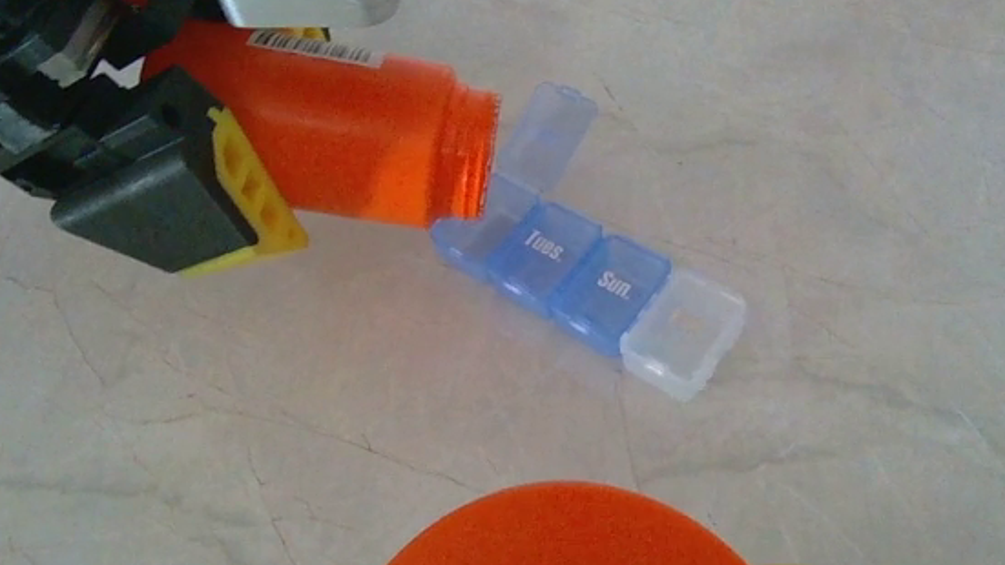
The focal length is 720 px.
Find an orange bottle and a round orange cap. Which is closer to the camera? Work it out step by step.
Orange bottle: at (354, 132), depth ≈ 20.5 cm
Round orange cap: at (575, 560), depth ≈ 7.2 cm
Compare the depths: 7.2 < 20.5
Answer: round orange cap
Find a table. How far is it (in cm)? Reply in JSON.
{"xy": [892, 124], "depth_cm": 29.9}
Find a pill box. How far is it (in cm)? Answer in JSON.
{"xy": [593, 279], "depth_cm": 25.2}
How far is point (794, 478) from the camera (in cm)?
23.0
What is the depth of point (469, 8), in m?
0.37
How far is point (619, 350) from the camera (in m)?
0.24
